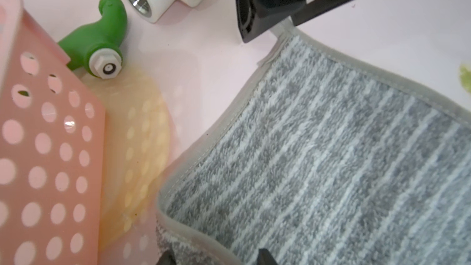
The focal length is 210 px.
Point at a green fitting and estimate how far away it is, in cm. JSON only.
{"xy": [91, 45], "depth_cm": 14.6}
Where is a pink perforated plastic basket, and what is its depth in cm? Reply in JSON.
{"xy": [12, 118], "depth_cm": 8.0}
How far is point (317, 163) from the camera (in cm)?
13.5
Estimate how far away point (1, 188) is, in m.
0.074
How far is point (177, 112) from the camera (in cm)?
15.5
